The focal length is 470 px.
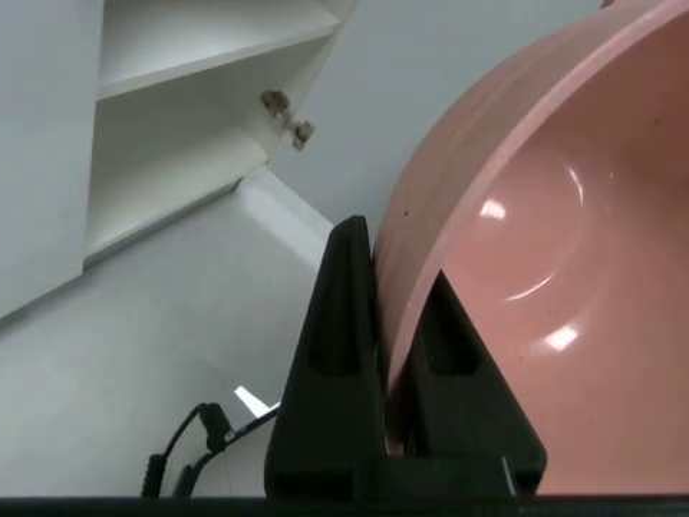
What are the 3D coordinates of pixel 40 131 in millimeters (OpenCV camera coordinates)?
(-230, -96, 353)

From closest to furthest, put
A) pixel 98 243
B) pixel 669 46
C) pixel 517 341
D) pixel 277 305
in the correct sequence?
1. pixel 669 46
2. pixel 517 341
3. pixel 98 243
4. pixel 277 305

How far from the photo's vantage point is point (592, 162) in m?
0.156

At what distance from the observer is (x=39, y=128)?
0.349 meters

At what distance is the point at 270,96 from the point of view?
744 millimetres

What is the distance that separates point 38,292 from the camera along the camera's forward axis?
54.4 centimetres

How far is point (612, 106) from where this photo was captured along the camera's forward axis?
0.138m

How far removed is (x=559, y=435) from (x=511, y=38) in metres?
0.514

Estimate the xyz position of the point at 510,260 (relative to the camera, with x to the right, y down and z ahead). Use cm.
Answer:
(5.8, 0.1, 16.4)

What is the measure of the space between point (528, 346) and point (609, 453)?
44 mm

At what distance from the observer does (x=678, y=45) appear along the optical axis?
0.392ft

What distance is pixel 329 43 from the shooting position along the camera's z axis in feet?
2.132

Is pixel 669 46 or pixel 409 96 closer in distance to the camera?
pixel 669 46

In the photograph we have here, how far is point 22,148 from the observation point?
35.1cm

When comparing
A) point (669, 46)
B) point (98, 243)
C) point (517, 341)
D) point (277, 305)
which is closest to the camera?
point (669, 46)

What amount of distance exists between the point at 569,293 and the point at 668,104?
70 millimetres

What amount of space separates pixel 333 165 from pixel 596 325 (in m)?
0.635

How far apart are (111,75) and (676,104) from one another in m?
0.420

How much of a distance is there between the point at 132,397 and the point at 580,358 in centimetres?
63.5

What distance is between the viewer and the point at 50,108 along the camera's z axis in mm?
343

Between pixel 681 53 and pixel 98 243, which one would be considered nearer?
pixel 681 53

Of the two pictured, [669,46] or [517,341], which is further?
[517,341]

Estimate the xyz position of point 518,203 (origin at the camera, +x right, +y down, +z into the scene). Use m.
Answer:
(0.058, -0.018, 0.156)
